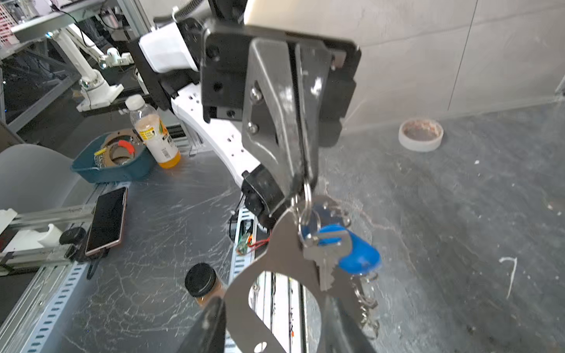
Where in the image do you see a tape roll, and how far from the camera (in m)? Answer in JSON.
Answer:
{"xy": [420, 135], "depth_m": 0.636}

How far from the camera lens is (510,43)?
2.036 feet

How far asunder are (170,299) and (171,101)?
1.105 feet

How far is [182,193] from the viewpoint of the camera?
0.659 meters

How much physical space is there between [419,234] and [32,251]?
32.90 inches

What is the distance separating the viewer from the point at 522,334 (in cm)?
36.8

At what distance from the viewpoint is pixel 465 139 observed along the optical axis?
1.982ft

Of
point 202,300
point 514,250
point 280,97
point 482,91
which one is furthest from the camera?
point 482,91

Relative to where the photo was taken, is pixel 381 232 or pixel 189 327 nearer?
pixel 189 327

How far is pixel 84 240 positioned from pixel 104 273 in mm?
100

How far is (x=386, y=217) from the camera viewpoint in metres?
0.513

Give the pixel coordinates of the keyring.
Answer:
[273,251]

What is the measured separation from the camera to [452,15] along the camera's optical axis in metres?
0.577

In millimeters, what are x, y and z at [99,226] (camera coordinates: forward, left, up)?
(600, 421, -105)

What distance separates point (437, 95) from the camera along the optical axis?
0.712 m

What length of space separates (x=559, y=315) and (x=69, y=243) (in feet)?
2.891

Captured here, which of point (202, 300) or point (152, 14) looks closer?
point (202, 300)

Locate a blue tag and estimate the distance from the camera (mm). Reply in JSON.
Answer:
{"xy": [361, 253], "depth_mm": 128}

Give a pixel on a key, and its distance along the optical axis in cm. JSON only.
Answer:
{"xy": [326, 253], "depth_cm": 12.4}

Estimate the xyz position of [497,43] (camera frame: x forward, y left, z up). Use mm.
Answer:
(620, -511, 299)

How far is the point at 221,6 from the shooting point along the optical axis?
201mm
